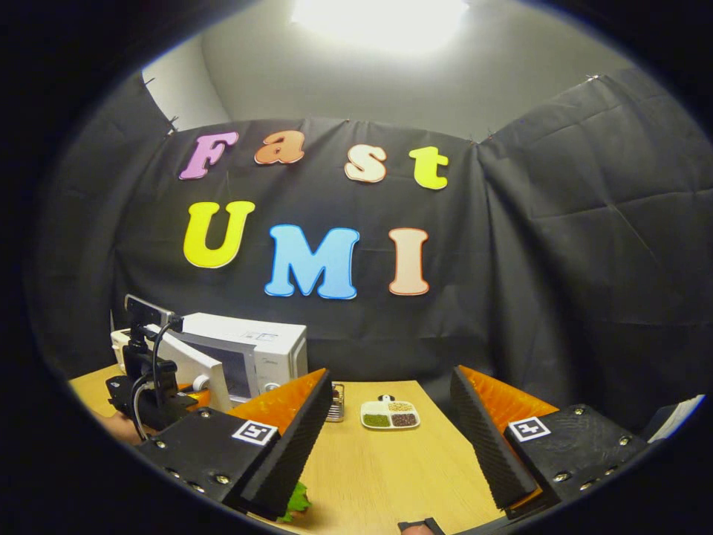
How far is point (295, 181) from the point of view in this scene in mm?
927

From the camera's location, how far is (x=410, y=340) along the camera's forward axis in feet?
2.81

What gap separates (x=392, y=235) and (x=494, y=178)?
1.892 ft

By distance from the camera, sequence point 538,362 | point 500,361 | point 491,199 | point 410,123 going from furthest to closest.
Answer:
point 410,123
point 491,199
point 500,361
point 538,362

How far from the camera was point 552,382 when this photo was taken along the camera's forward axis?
1.579 ft

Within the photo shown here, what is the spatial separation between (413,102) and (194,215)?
1558 millimetres

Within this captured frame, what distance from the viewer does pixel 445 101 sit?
4.252ft

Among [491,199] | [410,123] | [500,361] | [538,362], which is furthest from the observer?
[410,123]

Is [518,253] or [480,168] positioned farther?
[480,168]

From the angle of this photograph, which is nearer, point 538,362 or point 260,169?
point 538,362

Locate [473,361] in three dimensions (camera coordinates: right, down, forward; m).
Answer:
(0.461, 0.435, 0.812)

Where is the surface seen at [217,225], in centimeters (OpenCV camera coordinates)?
(-57.7, -19.5, 85.7)

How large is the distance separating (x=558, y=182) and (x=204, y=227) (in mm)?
1341

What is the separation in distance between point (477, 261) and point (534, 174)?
0.47 meters

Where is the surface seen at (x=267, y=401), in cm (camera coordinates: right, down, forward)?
(-4.9, 7.8, 10.1)

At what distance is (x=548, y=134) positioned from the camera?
1.747 feet

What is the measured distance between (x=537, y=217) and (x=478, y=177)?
1.471ft

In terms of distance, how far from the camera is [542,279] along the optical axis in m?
0.62

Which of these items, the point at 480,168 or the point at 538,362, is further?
the point at 480,168

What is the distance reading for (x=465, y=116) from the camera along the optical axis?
1278 millimetres

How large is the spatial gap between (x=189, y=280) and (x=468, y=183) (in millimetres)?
1340

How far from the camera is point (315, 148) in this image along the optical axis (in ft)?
3.18

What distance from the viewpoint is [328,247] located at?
35.41 inches
